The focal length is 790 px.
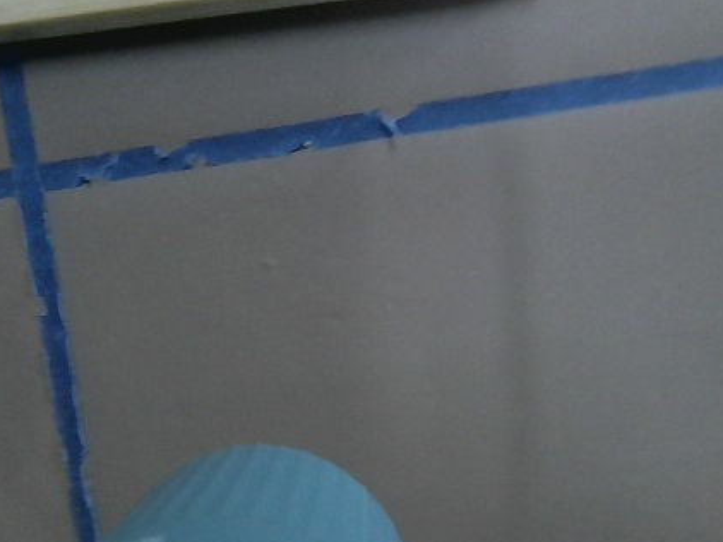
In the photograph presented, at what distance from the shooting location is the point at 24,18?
0.266m

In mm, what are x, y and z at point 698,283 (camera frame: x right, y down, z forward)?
(115, 4, 272)

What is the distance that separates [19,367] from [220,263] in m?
0.085

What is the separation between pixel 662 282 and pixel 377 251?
0.098 metres

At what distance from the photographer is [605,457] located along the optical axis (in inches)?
10.88

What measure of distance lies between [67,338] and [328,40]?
0.142 metres

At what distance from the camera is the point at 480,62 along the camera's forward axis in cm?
27.2

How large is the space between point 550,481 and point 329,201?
0.125 meters

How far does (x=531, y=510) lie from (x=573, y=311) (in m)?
0.072

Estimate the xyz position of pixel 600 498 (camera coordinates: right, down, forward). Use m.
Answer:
(0.084, 0.080, 0.277)

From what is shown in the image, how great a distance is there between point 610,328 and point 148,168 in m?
0.172

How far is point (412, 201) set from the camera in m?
0.276

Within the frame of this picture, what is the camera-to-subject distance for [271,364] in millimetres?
281

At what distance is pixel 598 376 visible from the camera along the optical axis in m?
0.275

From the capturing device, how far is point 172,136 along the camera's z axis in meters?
0.280

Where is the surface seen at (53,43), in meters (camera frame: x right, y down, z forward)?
(-0.109, -0.080, 0.280)

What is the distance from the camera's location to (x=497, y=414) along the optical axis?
27.7cm

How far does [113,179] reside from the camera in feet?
0.925
